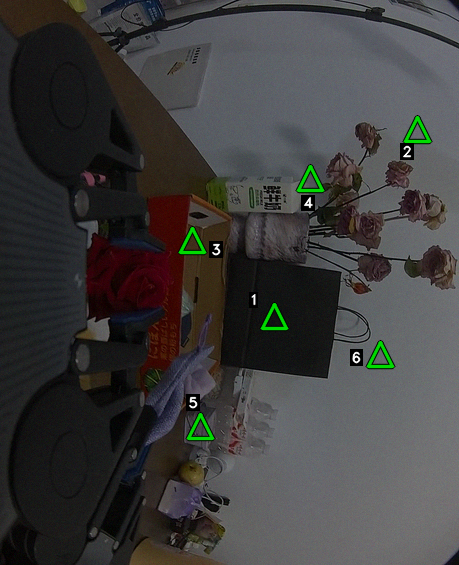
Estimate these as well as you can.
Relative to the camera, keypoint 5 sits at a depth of 59 cm.
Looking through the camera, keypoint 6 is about 61 cm away.
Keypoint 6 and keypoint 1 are 34 cm apart.
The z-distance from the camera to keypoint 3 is 54 cm.
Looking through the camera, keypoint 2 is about 59 cm away.
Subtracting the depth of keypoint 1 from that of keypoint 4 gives 10 cm.
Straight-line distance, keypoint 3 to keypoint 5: 45 cm.
